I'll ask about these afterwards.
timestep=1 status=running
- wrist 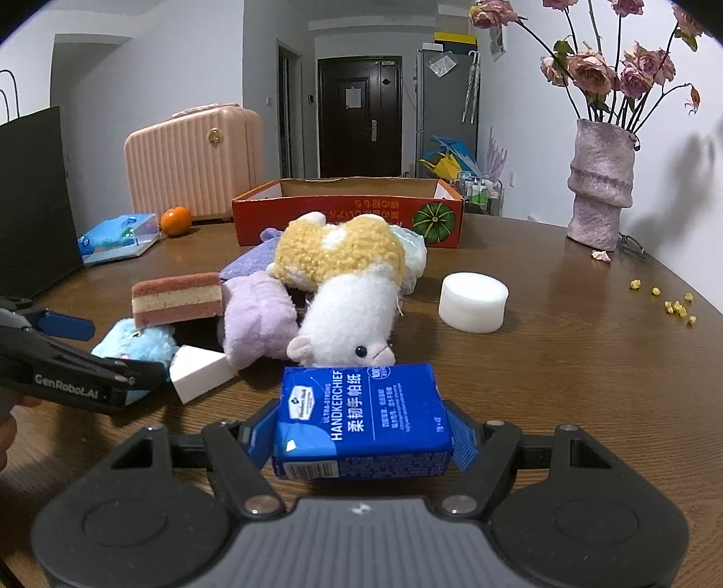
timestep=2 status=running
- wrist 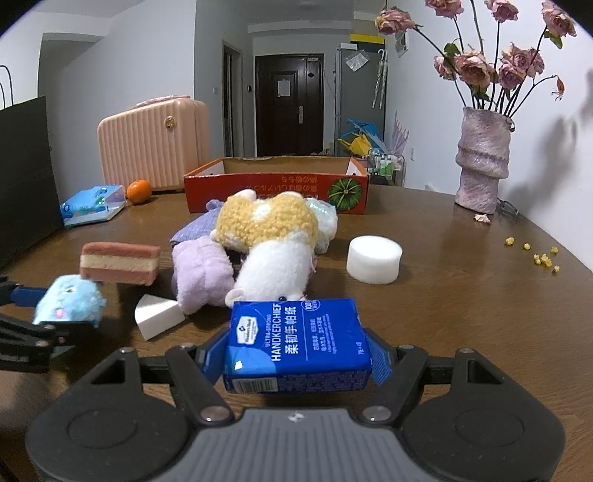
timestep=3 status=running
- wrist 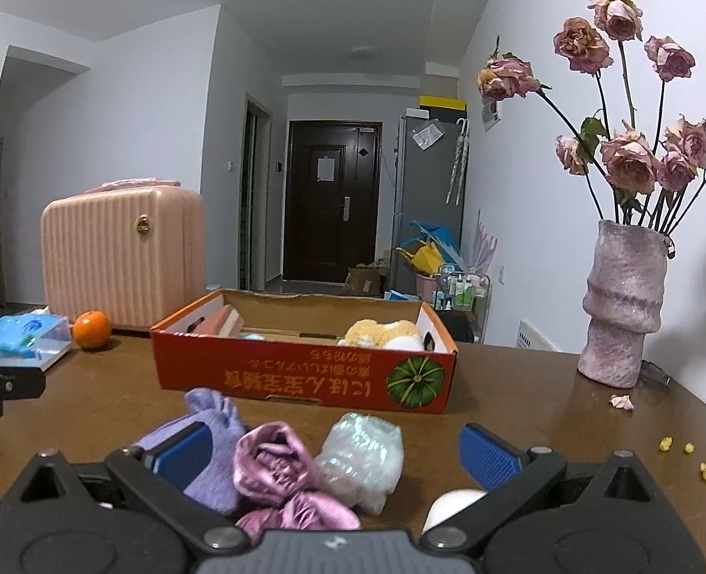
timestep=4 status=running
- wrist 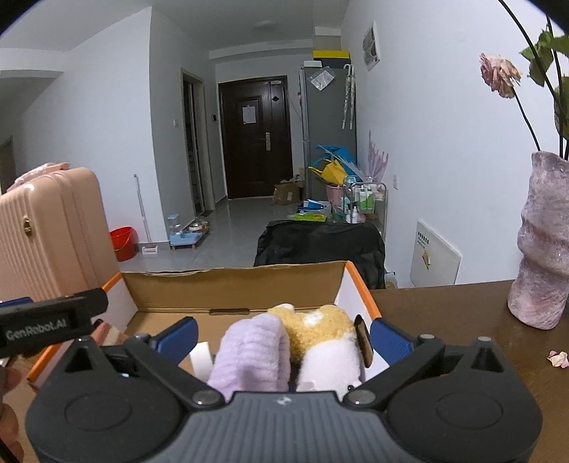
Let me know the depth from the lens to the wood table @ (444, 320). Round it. 0.3 metres
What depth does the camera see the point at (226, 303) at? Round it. 0.3 metres
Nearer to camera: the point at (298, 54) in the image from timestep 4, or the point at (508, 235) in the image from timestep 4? The point at (508, 235) in the image from timestep 4
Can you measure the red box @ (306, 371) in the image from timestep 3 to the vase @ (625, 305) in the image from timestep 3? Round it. 0.4 metres
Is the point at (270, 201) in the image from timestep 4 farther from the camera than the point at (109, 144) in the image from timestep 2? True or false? True
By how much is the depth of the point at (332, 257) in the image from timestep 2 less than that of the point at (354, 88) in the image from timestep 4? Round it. 1.9 metres
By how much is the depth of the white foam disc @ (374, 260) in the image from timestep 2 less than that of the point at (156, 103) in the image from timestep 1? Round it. 1.9 metres
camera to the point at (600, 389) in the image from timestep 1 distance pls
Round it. 0.2 metres
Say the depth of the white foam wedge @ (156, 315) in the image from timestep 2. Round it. 0.2 metres
